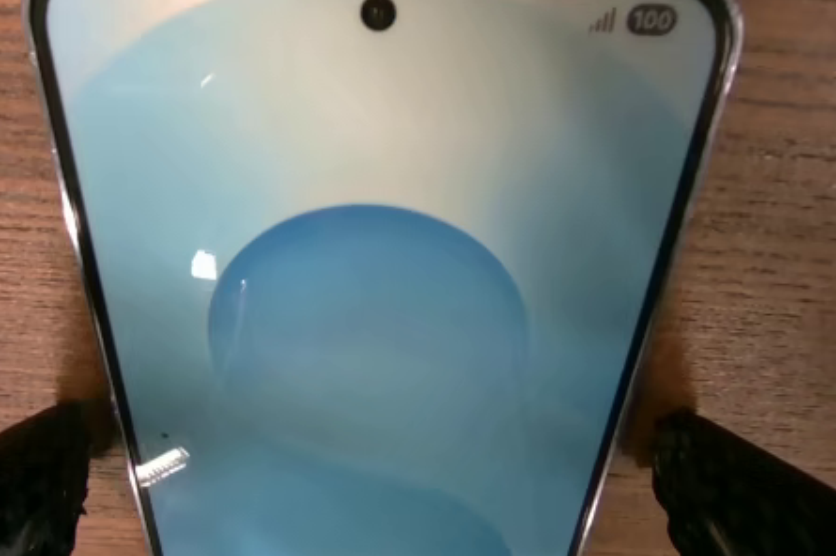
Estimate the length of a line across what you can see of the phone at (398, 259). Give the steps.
Real size ≈ 7.9 cm
Edge pixels: (75, 247), (666, 270)
Size in the image = √((666 − 75)² + (270 − 247)²) = 591 px
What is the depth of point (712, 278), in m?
0.08
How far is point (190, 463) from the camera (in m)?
0.10
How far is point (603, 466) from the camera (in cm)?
10.0
